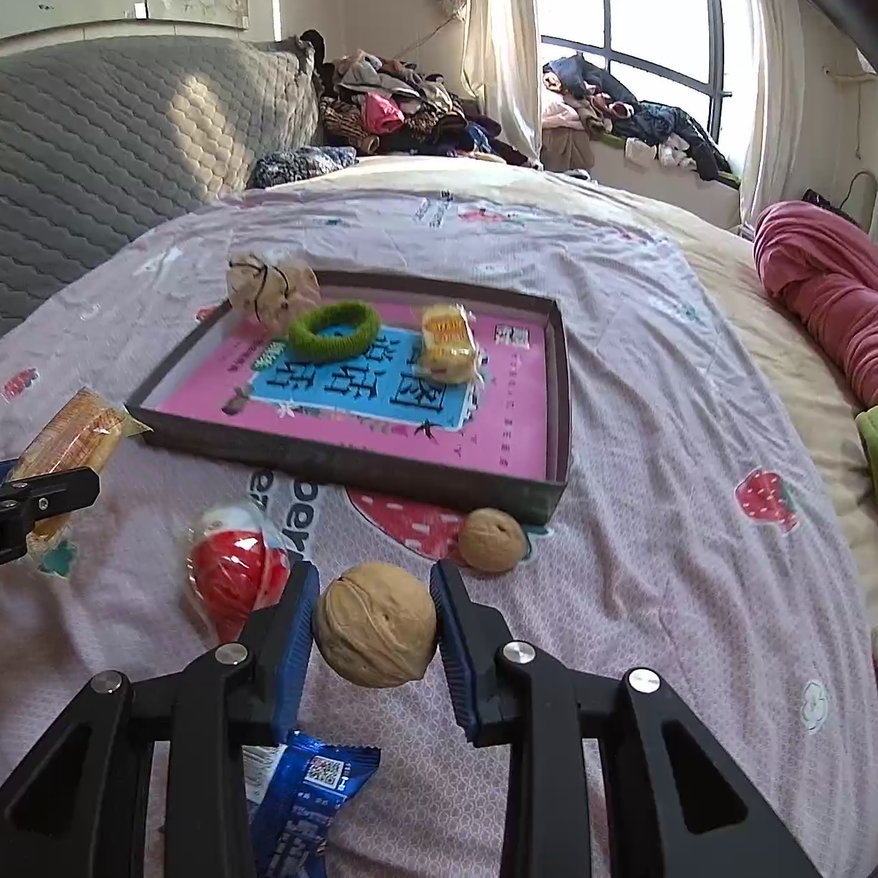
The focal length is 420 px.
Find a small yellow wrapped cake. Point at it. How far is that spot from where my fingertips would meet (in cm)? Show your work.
Where the fingertips would meet: at (380, 580), depth: about 12.9 cm
Small yellow wrapped cake: at (450, 341), depth: about 30.4 cm
Forward = object depth - fingertip depth = 30.4 - 12.9 = 17.5 cm
Right of the fingertips: about 5.4 cm
Down from the fingertips: about -12.8 cm
Straight-line distance = sqrt(forward^2 + right^2 + down^2) = sqrt(17.5^2 + 5.4^2 + (-12.8)^2) = 22.3 cm
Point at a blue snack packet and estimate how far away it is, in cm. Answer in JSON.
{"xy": [305, 796], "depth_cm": 11.4}
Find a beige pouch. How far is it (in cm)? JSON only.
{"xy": [271, 289], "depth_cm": 34.4}
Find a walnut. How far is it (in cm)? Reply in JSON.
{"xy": [374, 623], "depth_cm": 9.8}
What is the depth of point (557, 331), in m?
0.321
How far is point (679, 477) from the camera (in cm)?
23.3
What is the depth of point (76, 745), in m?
0.045
